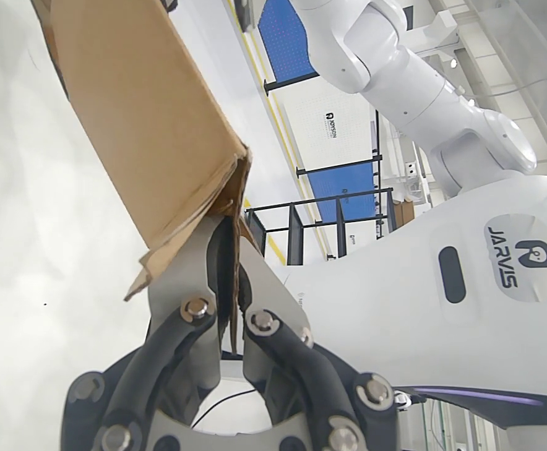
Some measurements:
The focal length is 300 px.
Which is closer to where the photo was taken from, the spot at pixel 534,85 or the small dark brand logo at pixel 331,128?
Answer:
Looks like the small dark brand logo at pixel 331,128.
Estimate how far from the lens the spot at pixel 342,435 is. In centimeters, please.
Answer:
Roughly 5.7 centimeters.
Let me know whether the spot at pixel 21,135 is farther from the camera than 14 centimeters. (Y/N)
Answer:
Y.
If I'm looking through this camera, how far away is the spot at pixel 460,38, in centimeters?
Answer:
Somewhere near 496.5 centimeters.
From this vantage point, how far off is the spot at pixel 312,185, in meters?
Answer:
It's 4.059 meters away.
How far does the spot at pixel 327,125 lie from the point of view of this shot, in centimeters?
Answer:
I'd estimate 362.6 centimeters.
